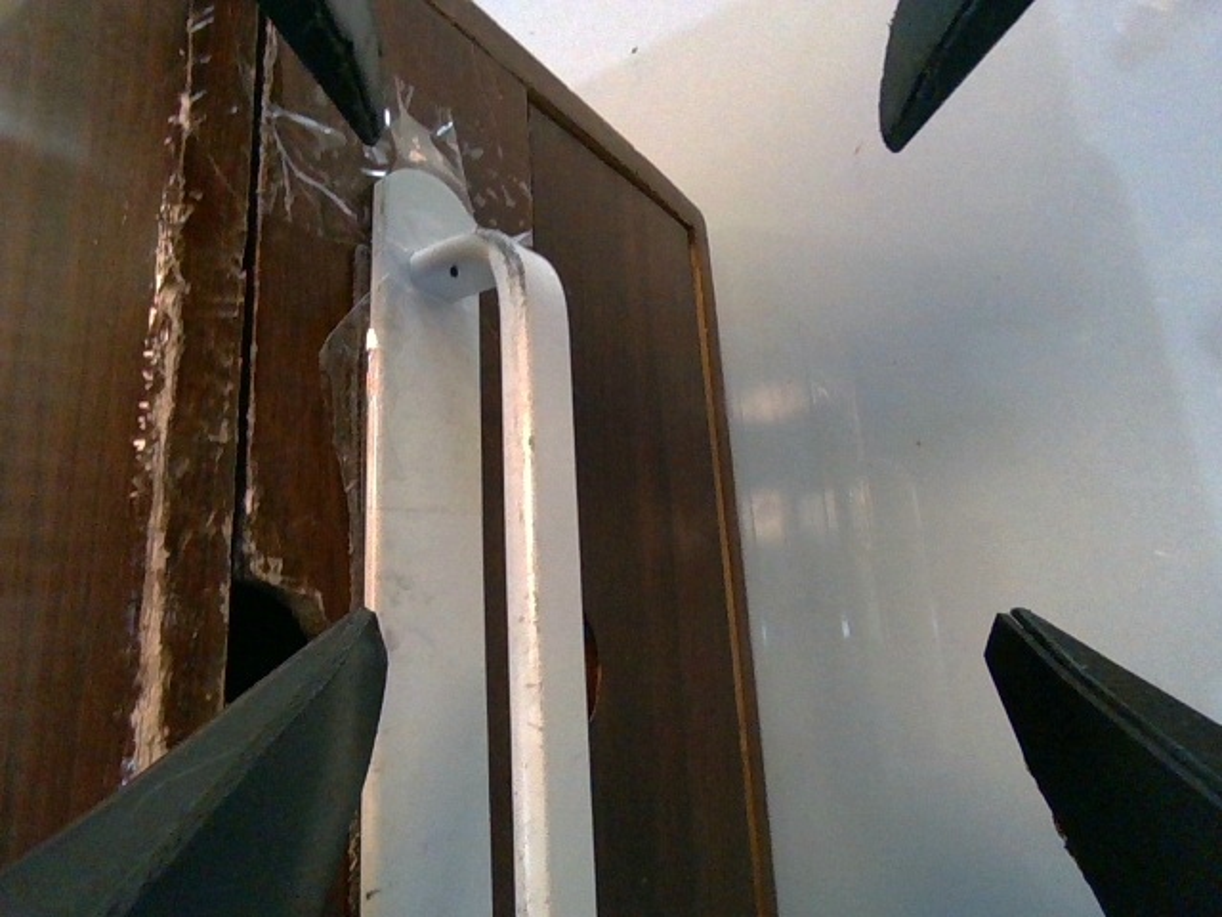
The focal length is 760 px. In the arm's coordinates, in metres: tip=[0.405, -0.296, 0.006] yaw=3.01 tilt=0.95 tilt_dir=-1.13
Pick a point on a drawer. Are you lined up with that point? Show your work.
Drawer: pixel (308, 342)
Where the gripper would land if lowered vertically: (969, 641)
Error right in the image ≈ -0.065 m
Error up in the image ≈ 0.050 m
Image right, in the arm's axes = (cos(yaw), sin(yaw)) = (cos(3.01), sin(3.01)) = (-0.991, 0.131)
Image up, in the arm's axes = (-sin(yaw), cos(yaw)) = (-0.131, -0.991)
Move = error right * image right + error up * image up = -0.065 * (-0.991, 0.131) + 0.050 * (-0.131, -0.991) = (0.058, -0.058) m
New position = tip + move = (0.405, -0.296) + (0.058, -0.058) = (0.463, -0.354) m
Distance to move = sqrt(0.058^2 + (-0.058)^2) = 0.082 m
Lined up (within 0.02 m)? 0.082 >= 0.02, so no
